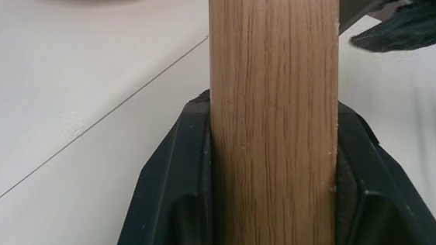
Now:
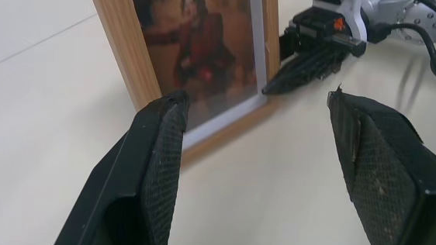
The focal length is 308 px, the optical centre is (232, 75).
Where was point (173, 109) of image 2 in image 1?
on the gripper
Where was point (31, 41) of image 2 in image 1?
out of view
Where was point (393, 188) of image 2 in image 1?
on the gripper
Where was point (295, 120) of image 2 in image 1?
out of view
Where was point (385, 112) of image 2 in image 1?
on the gripper
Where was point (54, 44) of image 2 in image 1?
out of view
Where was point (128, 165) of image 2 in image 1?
on the gripper
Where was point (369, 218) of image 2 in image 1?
on the gripper
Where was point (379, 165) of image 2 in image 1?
on the gripper
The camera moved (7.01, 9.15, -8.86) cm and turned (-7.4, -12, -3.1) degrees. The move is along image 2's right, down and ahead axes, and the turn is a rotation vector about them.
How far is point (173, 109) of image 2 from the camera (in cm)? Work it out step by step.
Match in image 1: it moves with the camera, so can't triangulate
Estimated depth ~ 8.6 cm
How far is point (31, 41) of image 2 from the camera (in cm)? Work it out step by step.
Match in image 1: out of view, so can't triangulate
Estimated depth ~ 32.6 cm
